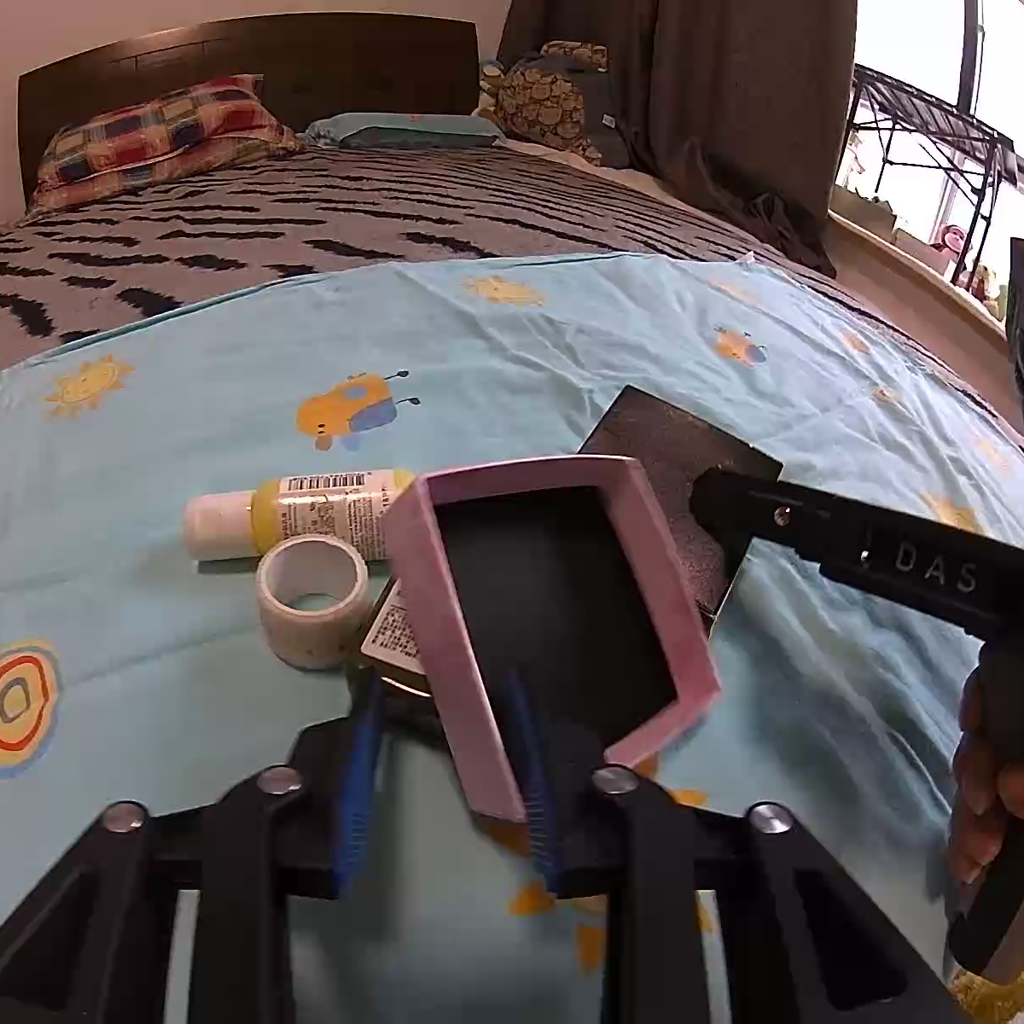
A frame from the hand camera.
1. Which direction of camera yaw, right or left, would bring the yellow bottle at <223, 526> closer to the middle of the image?
left
2. Which of the image's two halves, right or left, should you print if you want the tape roll in the print?
left
